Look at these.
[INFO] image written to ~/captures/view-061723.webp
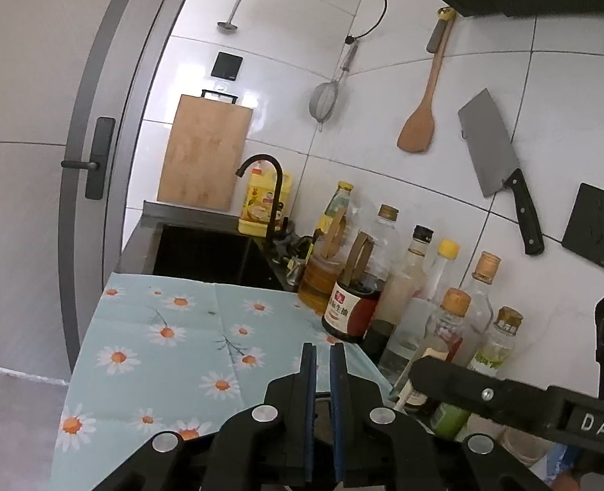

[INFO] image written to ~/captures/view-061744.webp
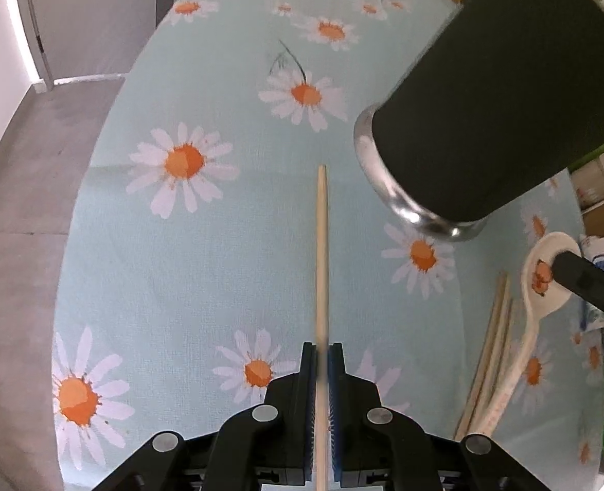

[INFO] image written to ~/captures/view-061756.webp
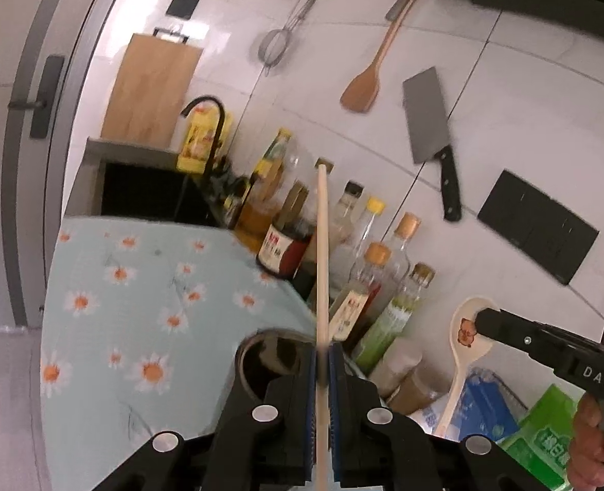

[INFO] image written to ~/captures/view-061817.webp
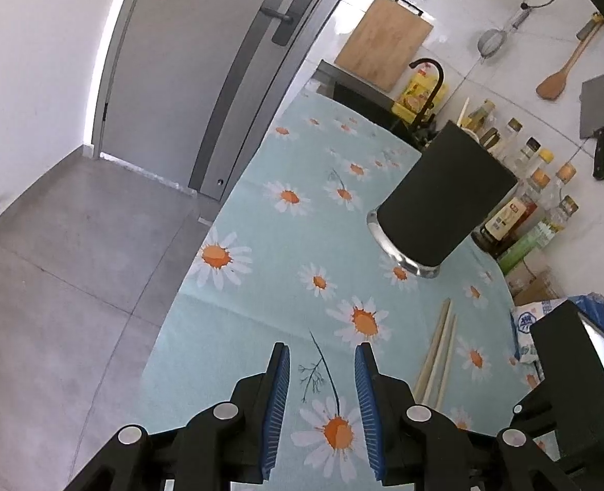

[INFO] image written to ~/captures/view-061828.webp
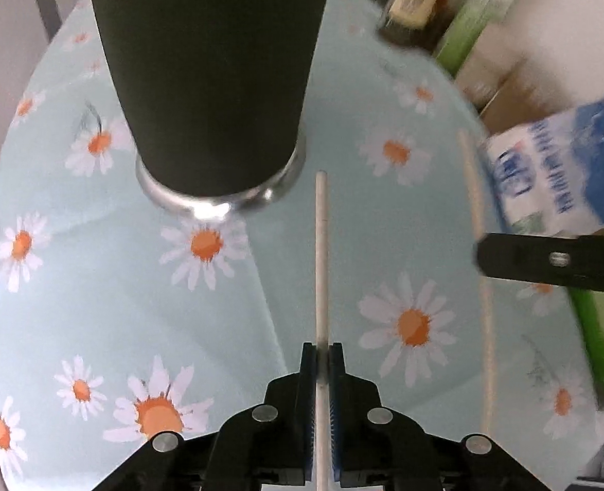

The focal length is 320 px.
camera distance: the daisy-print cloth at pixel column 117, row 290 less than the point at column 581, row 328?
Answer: Yes.
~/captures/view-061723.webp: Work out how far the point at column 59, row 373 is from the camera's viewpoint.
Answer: 105.9cm.
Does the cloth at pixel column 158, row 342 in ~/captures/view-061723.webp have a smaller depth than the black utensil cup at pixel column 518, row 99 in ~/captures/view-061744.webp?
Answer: No.
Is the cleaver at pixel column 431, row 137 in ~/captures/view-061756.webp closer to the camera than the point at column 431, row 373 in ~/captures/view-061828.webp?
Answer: No.
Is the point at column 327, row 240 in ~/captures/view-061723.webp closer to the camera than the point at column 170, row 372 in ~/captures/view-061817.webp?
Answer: No.
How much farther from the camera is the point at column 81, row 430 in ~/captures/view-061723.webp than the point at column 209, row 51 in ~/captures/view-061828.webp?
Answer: 13.4cm.
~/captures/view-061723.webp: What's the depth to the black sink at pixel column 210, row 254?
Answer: 102.7cm.
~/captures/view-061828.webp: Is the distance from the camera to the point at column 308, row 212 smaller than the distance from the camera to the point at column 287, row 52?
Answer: No.
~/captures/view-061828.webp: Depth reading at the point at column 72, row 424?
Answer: 12.8cm.
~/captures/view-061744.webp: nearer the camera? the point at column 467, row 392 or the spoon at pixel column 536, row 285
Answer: The spoon at pixel column 536, row 285.
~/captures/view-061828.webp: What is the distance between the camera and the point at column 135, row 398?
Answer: 14.3cm.
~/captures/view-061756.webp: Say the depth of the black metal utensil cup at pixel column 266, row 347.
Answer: 23.7cm.
